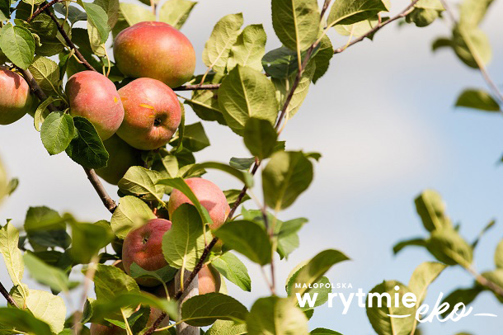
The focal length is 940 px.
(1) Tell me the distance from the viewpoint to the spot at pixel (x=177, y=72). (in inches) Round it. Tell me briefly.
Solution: I'd estimate 34 in.
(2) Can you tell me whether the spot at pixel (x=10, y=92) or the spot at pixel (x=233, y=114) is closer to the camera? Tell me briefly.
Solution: It looks like the spot at pixel (x=233, y=114) is nearer.
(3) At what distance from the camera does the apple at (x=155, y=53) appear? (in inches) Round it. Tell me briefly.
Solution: 33 in or so.
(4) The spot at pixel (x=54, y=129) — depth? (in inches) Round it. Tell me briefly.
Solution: That's 29 in.
